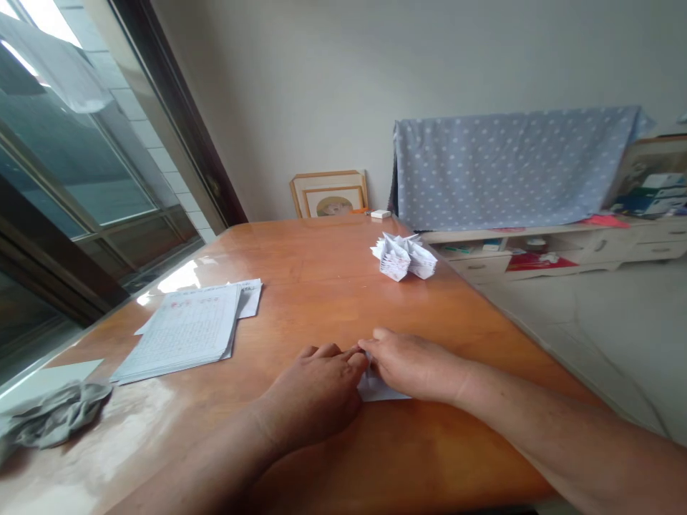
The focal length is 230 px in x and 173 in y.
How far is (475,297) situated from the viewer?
447 millimetres

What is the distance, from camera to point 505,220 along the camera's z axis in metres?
1.51

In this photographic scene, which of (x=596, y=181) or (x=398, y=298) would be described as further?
(x=596, y=181)

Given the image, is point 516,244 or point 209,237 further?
point 516,244

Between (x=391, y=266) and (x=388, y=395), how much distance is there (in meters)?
0.32

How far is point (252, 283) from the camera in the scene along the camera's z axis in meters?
0.57

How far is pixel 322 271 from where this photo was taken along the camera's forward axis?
2.056 ft

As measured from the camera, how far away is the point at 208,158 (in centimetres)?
120.0

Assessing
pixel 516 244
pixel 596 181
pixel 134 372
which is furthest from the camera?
pixel 516 244

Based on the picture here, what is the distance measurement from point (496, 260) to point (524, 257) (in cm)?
73.7

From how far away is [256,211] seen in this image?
1563 millimetres

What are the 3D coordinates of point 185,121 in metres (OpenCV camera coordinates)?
(-0.689, -0.795, 1.080)

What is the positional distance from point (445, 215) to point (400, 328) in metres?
1.33

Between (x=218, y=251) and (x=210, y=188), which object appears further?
(x=210, y=188)

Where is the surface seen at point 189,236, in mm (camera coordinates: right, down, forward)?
(-2300, -418, 3577)

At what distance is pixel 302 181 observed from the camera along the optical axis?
153.3 centimetres

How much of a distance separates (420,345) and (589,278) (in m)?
2.29

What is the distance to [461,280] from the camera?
512 millimetres

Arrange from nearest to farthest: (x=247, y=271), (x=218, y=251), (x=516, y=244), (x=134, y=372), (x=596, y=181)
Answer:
1. (x=134, y=372)
2. (x=247, y=271)
3. (x=218, y=251)
4. (x=596, y=181)
5. (x=516, y=244)

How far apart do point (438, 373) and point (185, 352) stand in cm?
39.7

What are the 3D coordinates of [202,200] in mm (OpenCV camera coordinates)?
(-743, -398, 1271)

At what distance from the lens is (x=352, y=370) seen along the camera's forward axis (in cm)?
24.8

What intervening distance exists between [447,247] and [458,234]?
5.39 inches
